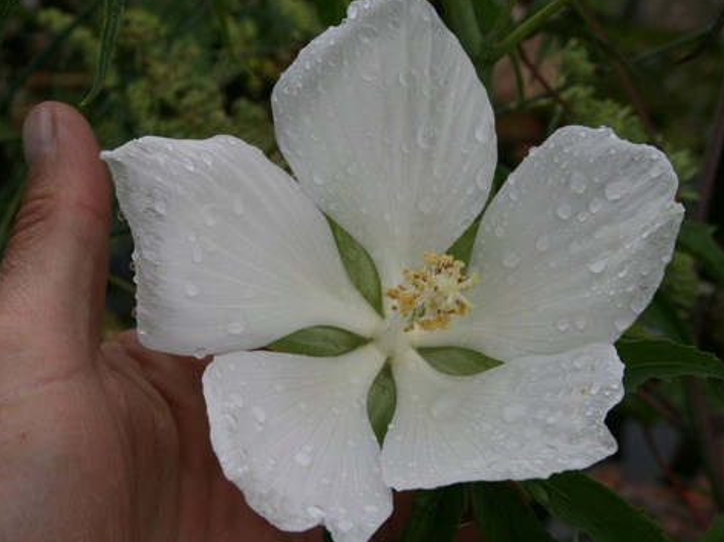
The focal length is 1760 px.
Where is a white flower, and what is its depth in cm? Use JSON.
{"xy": [403, 208], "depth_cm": 47.1}
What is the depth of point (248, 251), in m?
0.449
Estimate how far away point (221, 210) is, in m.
0.440
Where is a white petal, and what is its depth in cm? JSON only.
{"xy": [389, 129], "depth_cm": 45.8}
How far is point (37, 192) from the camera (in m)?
0.502
